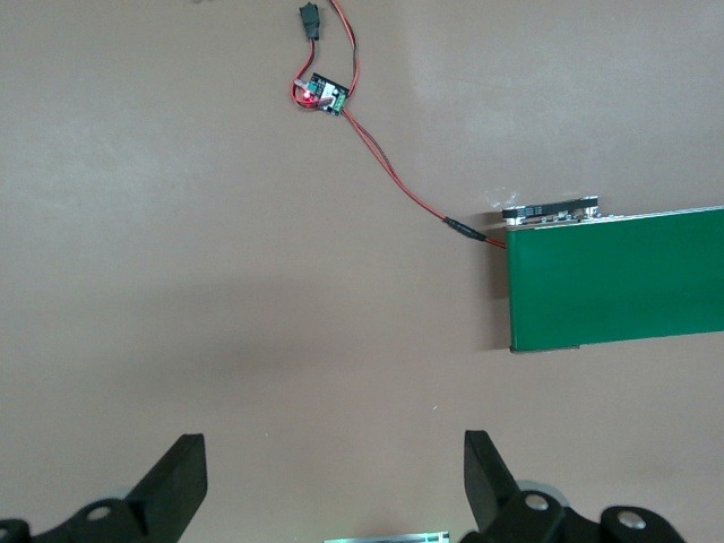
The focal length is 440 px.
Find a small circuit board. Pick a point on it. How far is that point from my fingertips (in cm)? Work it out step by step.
Where the fingertips would meet: at (337, 442), depth: about 16.4 cm
Small circuit board: at (328, 93), depth: about 53.7 cm
Ahead = object depth - fingertip depth = 53.7 - 16.4 = 37.3 cm
Right of the fingertips: about -3.5 cm
Down from the fingertips: about -28.7 cm
Straight-line distance = sqrt(ahead^2 + right^2 + down^2) = sqrt(37.3^2 + (-3.5)^2 + (-28.7)^2) = 47.2 cm
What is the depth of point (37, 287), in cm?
60.5
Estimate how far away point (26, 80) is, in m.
0.551
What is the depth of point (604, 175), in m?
0.559
